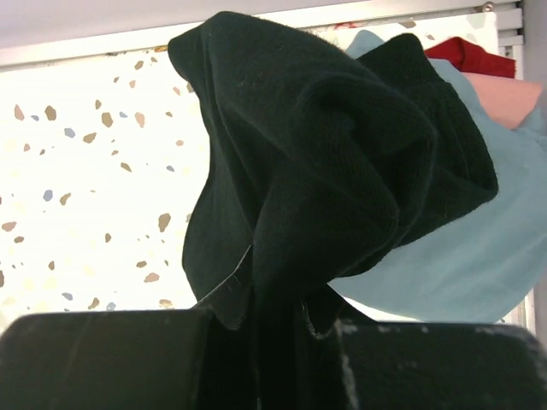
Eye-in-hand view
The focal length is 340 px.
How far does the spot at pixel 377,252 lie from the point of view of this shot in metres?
approximately 0.090 m
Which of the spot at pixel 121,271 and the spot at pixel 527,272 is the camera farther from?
the spot at pixel 121,271
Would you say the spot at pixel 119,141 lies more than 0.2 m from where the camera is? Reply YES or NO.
YES
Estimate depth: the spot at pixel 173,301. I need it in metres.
approximately 0.408 m
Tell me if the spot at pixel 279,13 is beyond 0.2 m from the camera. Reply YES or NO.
YES
